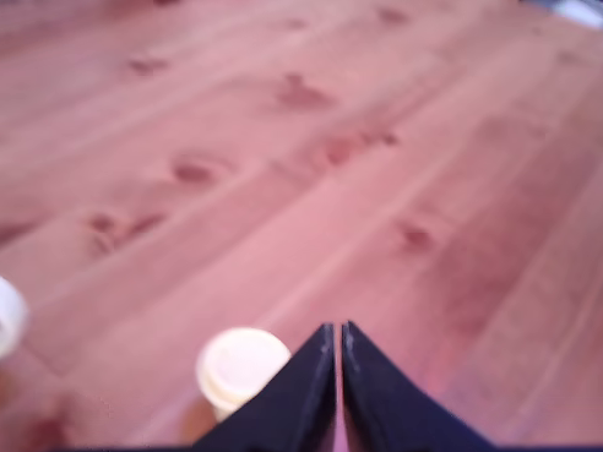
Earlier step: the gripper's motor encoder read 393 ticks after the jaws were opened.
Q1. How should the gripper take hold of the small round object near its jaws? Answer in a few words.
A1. Gently, by its sides.

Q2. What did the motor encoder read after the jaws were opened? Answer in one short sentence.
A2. The motor encoder read 393 ticks.

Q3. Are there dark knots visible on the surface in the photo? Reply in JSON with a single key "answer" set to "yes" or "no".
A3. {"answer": "yes"}

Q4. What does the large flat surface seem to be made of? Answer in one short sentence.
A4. It seems to be made of wooden planks.

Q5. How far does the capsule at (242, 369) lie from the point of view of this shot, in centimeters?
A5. 22.0 cm

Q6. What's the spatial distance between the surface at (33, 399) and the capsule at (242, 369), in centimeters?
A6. 10.0 cm

